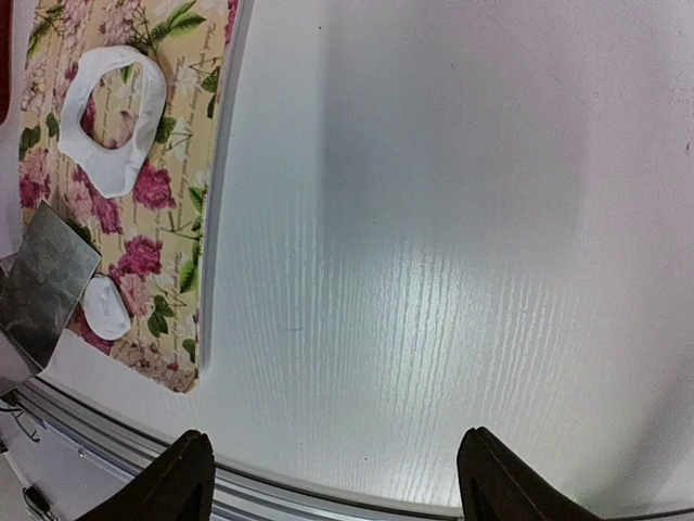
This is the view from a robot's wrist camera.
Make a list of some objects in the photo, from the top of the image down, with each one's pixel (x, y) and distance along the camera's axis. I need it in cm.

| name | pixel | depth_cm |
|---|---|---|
| white plastic piece | [114, 174] | 20.2 |
| floral board | [150, 240] | 21.6 |
| white plastic piece | [105, 312] | 24.4 |

